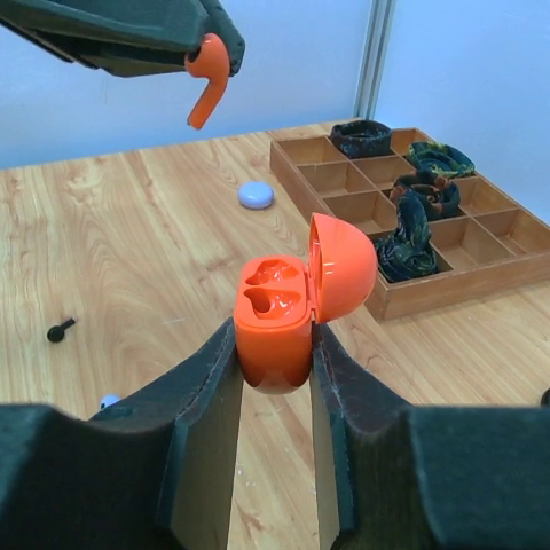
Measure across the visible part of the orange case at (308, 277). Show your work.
Physical size ≈ 4.8 cm
Opposite edges: (241, 367), (349, 223)
Size in pixels = √((349 - 241)² + (367 - 223)²) = 180 px
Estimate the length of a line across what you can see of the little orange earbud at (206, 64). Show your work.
Physical size ≈ 2.7 cm
Opposite edges: (205, 36), (210, 115)
Size in pixels = √((210 - 205)² + (115 - 36)²) = 79 px
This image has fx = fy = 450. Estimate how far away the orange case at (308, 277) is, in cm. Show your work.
Distance = focal length × physical size / size in pixels = 450 × 4.8 / 180 = 12.0 cm
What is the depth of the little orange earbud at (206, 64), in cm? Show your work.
Distance = focal length × physical size / size in pixels = 450 × 2.7 / 79 = 15.4 cm
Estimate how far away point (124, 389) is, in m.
0.382
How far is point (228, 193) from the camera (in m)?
0.639
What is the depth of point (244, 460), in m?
0.344
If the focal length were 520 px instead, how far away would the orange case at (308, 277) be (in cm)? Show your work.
Distance = focal length × physical size / size in pixels = 520 × 4.8 / 180 = 13.9 cm
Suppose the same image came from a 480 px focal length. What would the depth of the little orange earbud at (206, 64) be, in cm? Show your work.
Distance = focal length × physical size / size in pixels = 480 × 2.7 / 79 = 16.4 cm
